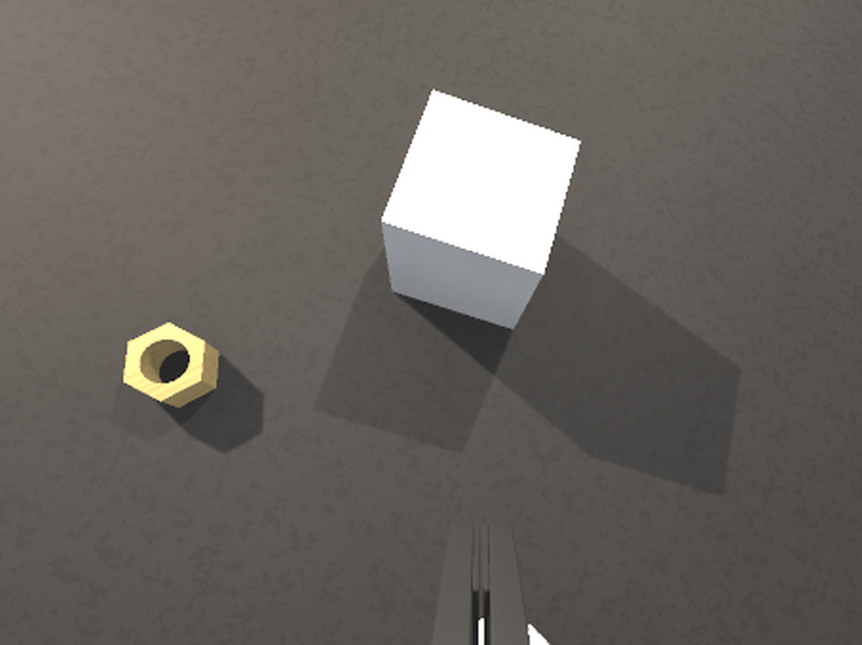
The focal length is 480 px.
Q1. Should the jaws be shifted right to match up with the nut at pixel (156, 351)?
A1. no

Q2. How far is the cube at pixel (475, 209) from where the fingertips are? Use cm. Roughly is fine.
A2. 11 cm.

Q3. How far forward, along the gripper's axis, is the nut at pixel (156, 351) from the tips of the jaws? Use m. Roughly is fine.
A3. The nut at pixel (156, 351): 0.07 m.

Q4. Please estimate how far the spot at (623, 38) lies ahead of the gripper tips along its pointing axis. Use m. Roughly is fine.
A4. About 0.21 m along the axis.

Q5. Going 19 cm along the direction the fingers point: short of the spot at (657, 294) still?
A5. no

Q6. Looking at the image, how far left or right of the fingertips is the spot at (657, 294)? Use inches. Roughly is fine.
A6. 3 in to the right.

